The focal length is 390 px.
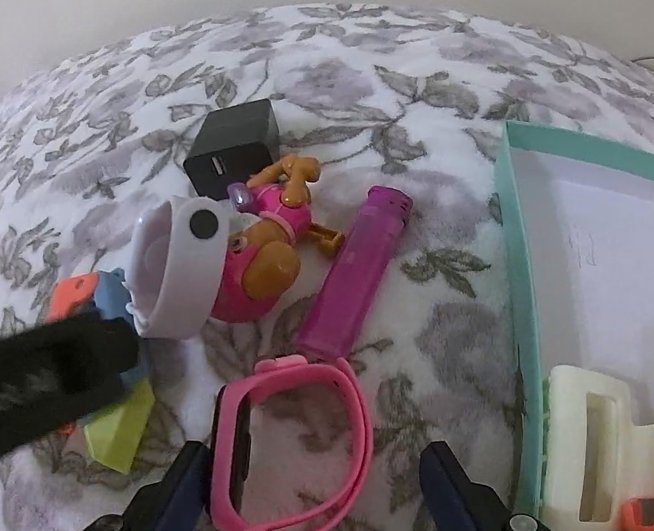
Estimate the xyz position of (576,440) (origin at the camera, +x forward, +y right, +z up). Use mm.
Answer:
(82, 68, -43)

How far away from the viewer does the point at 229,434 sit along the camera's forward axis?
3.87 inches

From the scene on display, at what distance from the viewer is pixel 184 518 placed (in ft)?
0.244

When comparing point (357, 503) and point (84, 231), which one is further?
point (84, 231)

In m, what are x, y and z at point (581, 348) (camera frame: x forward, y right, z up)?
(0.125, 0.098, -0.027)

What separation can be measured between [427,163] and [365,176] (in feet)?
0.108

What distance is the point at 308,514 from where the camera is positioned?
0.104 m

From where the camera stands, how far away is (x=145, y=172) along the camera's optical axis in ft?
0.745

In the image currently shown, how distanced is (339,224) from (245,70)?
19.0 centimetres

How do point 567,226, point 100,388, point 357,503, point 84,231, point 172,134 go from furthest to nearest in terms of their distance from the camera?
point 172,134 → point 84,231 → point 567,226 → point 357,503 → point 100,388

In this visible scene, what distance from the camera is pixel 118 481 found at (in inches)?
4.77

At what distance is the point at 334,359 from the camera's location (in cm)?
13.4

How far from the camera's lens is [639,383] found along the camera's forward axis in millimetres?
113

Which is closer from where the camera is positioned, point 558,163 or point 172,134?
point 558,163

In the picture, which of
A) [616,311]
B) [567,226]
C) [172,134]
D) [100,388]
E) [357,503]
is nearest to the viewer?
[100,388]

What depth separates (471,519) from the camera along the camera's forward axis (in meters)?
0.068

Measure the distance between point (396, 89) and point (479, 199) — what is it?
0.349 ft

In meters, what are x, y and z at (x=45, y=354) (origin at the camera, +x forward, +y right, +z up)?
(0.066, -0.059, -0.016)

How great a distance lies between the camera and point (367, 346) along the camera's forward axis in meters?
0.141

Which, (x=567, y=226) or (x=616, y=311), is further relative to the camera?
(x=567, y=226)

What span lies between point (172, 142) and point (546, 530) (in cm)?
27.2

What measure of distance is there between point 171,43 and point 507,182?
1.333 ft

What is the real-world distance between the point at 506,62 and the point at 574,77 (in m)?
0.058
